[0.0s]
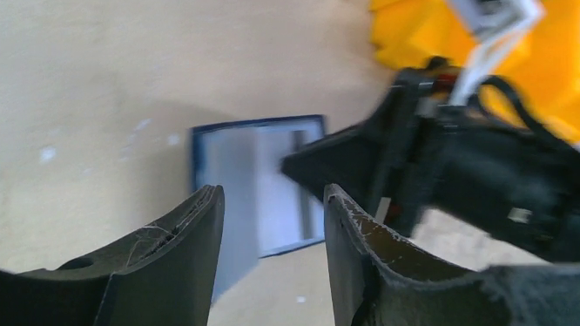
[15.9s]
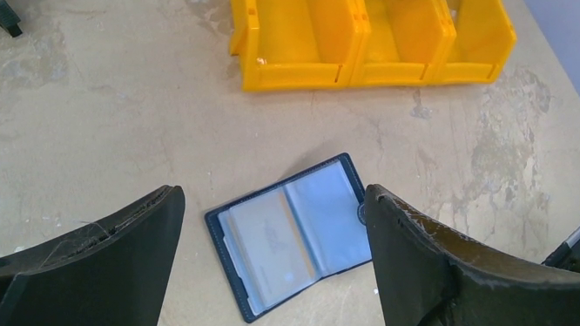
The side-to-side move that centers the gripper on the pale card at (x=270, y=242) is 12 mm left.
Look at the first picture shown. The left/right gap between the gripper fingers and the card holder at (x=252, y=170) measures 21 mm left.
